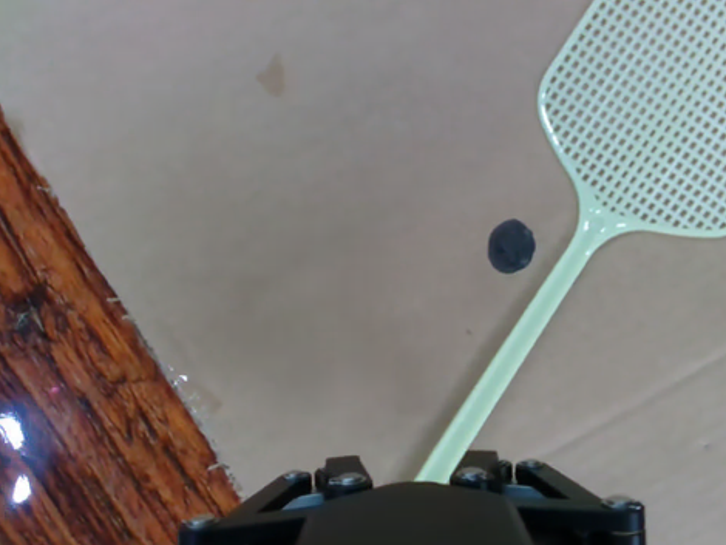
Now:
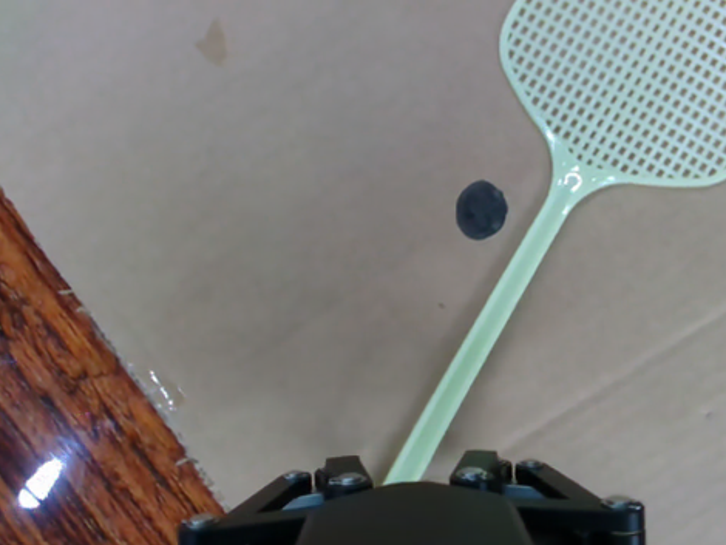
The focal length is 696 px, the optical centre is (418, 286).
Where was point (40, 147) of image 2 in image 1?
[99, 160]
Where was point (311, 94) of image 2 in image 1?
[361, 129]
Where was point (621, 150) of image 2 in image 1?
[642, 200]
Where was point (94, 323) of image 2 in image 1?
[138, 331]
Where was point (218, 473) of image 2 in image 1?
[247, 479]
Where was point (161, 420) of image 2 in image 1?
[195, 426]
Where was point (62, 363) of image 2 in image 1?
[102, 367]
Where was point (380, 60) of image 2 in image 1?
[428, 103]
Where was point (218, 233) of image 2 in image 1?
[264, 253]
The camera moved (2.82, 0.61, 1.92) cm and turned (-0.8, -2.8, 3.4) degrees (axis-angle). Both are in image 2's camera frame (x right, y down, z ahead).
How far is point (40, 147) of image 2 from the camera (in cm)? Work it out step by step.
Same point in image 1: (99, 160)
Lens distortion: small
Corrected for the turn = (99, 160) rotated by (0.8, 2.8, -3.4) degrees = (132, 171)
Disparity in x = 132 - 40 = 92 px
Pixels from centre = 132 - 418 = -286 px
Depth = (focal length * move right - pixels from centre * move ahead) / disparity = (696 * 2.82 - (-286) * 1.92) / 92 = (1962.72 - (-549.12)) / 92 = 2511.84 / 92 = 27.3 cm
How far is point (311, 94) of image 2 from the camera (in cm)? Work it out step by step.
Same point in image 1: (361, 129)
Lens distortion: small
Corrected for the turn = (361, 129) rotated by (0.8, 2.8, -3.4) degrees = (385, 122)
Disparity in x = 385 - 311 = 74 px
Pixels from centre = 385 - 418 = -33 px
Depth = (focal length * move right - pixels from centre * move ahead) / disparity = (696 * 2.82 - (-33) * 1.92) / 74 = (1962.72 - (-63.36)) / 74 = 2026.08 / 74 = 27.4 cm
